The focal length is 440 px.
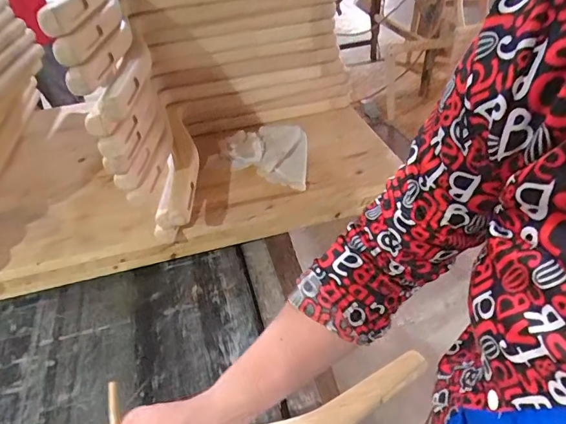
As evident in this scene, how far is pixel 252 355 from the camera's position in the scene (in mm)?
412

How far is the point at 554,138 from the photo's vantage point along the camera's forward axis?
0.731ft

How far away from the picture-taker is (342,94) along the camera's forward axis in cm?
109.0

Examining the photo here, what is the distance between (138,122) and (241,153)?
0.30m

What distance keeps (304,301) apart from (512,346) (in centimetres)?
19.3

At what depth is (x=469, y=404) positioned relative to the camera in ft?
1.00

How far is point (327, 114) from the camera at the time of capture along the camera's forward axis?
1.09m

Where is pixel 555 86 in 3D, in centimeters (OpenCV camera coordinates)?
(13.5, -6.2, 21.9)

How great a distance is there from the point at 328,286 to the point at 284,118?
73.1 cm

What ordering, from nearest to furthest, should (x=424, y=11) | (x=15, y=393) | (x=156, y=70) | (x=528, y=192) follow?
(x=528, y=192), (x=15, y=393), (x=156, y=70), (x=424, y=11)

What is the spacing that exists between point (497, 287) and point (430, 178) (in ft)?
0.29

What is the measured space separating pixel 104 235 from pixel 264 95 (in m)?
0.48

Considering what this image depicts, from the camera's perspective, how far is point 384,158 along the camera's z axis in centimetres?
93.0

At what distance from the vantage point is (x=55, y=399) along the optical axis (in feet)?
2.08

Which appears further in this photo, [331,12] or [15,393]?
[331,12]

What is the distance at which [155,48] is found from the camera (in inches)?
35.37

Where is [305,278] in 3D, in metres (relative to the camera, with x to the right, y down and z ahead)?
(0.021, 0.063, 0.421)

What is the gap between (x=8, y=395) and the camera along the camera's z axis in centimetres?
64.1

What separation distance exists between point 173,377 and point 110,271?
0.803 ft

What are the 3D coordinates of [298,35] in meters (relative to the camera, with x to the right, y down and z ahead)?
(0.033, -0.382, 0.956)

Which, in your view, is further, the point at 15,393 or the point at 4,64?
the point at 4,64

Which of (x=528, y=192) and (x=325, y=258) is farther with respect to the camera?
(x=325, y=258)

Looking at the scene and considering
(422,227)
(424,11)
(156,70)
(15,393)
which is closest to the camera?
(422,227)
